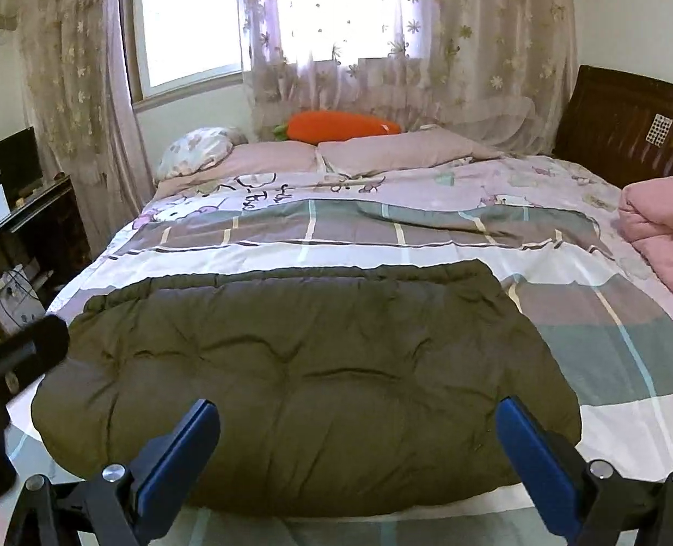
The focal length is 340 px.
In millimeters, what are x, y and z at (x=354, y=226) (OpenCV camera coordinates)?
(45, -118, 840)

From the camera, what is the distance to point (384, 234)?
79.6 centimetres

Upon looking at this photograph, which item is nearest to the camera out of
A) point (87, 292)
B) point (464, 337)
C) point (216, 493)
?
point (216, 493)

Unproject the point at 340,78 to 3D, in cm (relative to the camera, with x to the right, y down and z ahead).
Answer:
(0.2, -92.2, 139.3)

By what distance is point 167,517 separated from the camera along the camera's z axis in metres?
0.065

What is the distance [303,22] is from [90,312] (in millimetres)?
1475

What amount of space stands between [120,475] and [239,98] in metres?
1.718

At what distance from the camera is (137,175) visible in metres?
1.537

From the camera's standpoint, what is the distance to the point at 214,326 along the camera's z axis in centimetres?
31.6

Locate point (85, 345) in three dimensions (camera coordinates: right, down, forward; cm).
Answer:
(-32.8, 8.3, 33.8)

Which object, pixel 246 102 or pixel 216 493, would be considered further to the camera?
pixel 246 102

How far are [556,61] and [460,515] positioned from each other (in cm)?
200.0

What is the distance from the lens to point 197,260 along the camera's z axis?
751mm

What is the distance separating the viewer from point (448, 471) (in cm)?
24.2

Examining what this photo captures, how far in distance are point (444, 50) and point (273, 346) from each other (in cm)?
165.2

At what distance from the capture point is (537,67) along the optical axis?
1.289m

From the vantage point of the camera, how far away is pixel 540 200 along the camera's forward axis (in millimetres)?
916

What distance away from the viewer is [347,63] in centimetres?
134.8

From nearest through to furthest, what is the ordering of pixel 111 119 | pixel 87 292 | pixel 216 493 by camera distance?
pixel 216 493
pixel 87 292
pixel 111 119

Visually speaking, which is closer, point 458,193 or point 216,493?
point 216,493

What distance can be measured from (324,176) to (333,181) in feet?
0.184

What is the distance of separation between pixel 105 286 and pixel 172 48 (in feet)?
4.663

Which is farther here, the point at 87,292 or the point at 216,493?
the point at 87,292
